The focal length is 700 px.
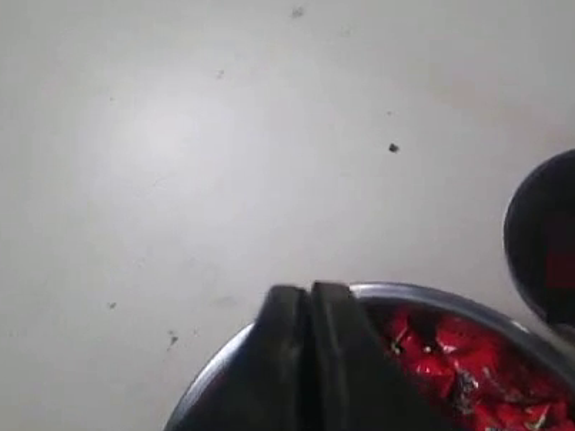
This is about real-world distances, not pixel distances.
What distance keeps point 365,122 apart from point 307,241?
72mm

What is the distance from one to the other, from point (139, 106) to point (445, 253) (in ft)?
0.748

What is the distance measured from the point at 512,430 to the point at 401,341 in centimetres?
5.7

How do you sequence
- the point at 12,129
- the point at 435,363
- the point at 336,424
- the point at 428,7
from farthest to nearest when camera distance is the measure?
the point at 12,129 > the point at 428,7 > the point at 435,363 > the point at 336,424

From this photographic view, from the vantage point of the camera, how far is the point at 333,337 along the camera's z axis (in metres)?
0.097

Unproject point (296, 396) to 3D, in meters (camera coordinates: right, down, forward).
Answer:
(0.001, 0.021, 0.085)

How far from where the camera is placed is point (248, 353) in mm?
94

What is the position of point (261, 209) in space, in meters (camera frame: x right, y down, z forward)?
(-0.014, -0.004, 0.394)

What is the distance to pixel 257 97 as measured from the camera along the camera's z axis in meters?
0.413

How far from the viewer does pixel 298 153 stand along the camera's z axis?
391 millimetres

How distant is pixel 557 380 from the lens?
0.903 ft

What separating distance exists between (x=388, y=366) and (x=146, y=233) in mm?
353

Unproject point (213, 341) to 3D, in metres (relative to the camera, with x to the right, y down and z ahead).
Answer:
(-0.040, 0.068, 0.391)

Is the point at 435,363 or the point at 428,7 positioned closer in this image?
the point at 435,363

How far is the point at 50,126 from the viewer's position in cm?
49.3

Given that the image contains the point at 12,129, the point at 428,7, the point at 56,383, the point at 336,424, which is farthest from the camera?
the point at 12,129

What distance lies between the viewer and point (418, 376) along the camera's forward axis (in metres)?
0.313

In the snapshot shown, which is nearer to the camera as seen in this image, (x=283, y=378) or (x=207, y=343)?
(x=283, y=378)

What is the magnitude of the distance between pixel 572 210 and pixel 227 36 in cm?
24.5

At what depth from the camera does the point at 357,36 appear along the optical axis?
38.9 centimetres

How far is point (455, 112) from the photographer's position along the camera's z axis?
35.1cm

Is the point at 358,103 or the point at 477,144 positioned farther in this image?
the point at 358,103
